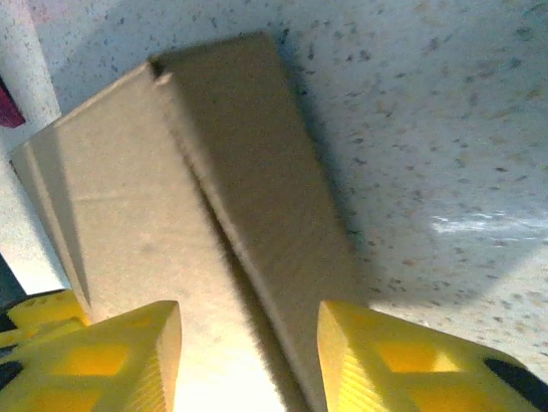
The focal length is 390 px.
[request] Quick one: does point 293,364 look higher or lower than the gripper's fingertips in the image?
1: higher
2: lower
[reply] 2
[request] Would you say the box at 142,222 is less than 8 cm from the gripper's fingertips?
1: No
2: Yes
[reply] 2
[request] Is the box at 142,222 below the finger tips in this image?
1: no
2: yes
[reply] 1
